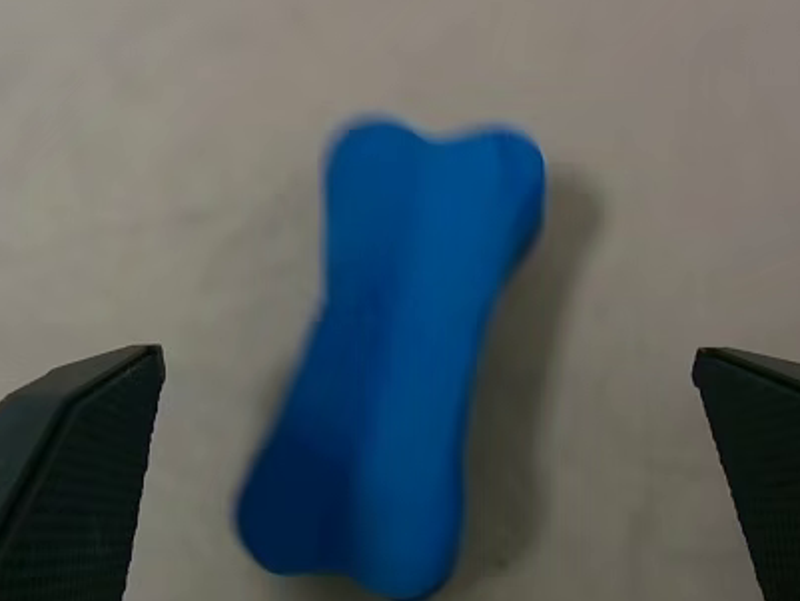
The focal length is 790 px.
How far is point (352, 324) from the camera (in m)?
0.120
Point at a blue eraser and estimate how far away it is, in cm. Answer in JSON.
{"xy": [356, 480], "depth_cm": 10.8}
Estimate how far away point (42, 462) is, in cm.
6.7
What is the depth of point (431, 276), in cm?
11.9
